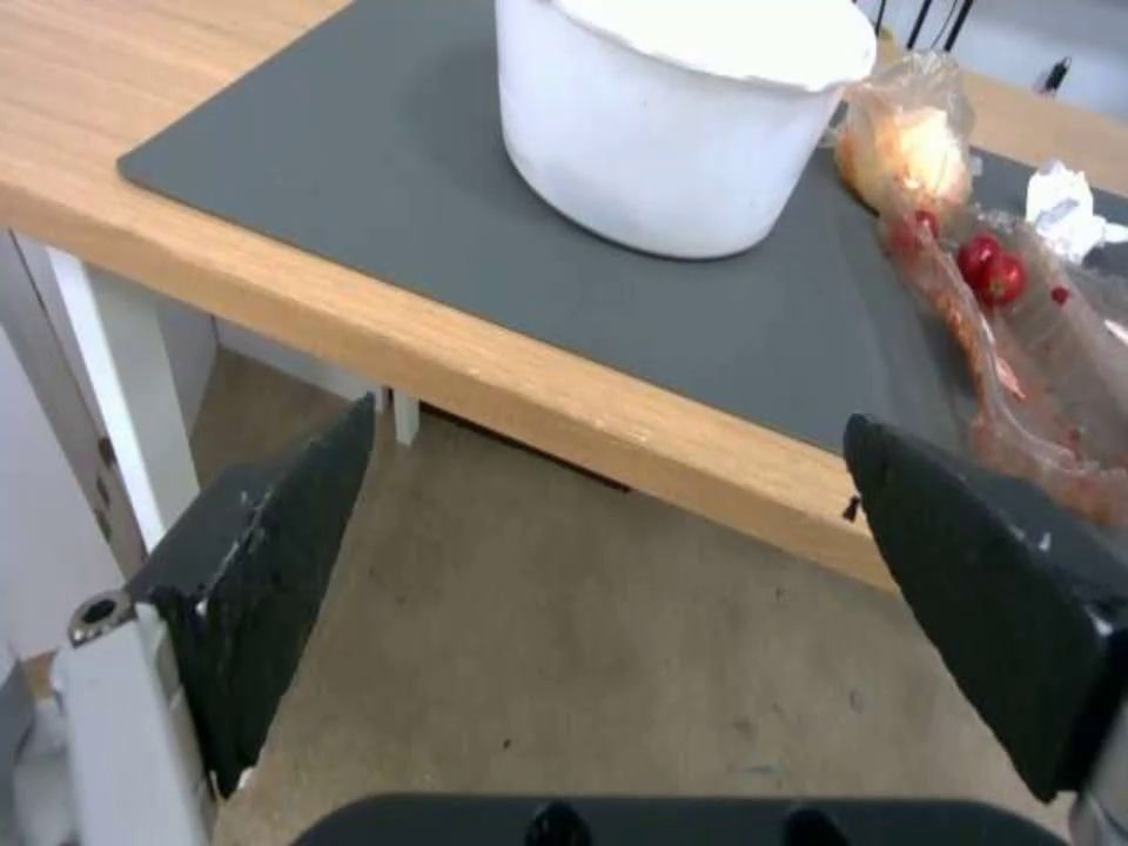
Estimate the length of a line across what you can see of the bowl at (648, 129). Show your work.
Actual size ≈ 17.8 cm
Endpoints: (501, 129), (825, 129)
Apparent size = 825 − 501 = 324 px
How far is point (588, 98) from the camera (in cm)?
27.1
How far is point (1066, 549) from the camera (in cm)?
7.8
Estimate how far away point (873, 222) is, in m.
0.39
